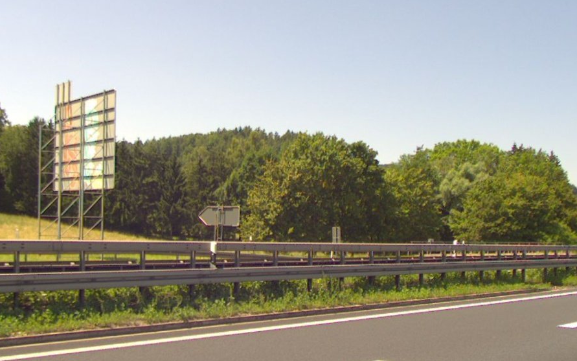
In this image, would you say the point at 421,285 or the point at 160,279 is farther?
the point at 421,285

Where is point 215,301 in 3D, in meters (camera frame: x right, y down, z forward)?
(-1.55, 2.47, 13.43)

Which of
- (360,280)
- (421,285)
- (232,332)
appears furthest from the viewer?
(421,285)

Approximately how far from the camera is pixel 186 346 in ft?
31.1

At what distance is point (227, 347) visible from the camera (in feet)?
30.8

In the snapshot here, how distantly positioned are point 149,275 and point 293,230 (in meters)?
37.3

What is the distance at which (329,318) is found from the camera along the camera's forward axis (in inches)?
528

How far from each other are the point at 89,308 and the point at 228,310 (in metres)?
2.95

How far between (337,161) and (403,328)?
132 ft

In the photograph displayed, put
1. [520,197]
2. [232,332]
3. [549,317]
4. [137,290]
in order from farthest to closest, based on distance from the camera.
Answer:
[520,197], [549,317], [137,290], [232,332]

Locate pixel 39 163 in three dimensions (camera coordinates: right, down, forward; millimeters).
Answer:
(-11843, -820, 29756)

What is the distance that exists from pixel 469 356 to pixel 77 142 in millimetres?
24258

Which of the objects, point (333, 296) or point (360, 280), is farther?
point (360, 280)

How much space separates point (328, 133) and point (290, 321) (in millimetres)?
42235

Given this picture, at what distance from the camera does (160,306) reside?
12430mm

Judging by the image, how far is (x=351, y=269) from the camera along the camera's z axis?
17.1 meters

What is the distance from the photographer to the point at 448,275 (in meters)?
21.7

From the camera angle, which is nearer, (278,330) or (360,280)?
(278,330)

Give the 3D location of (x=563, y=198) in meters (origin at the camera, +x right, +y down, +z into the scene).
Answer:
(33.32, 2.32, 83.19)

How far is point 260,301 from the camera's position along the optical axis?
47.0 ft

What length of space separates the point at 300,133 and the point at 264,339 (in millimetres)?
43505

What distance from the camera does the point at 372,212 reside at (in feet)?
180

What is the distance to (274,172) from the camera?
168 feet
